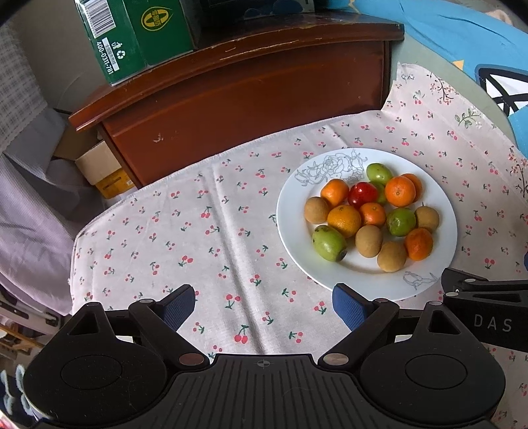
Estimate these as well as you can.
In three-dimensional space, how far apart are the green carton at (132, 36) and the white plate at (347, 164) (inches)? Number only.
12.0
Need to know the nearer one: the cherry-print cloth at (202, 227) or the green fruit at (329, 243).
green fruit
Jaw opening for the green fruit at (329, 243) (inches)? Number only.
1.4
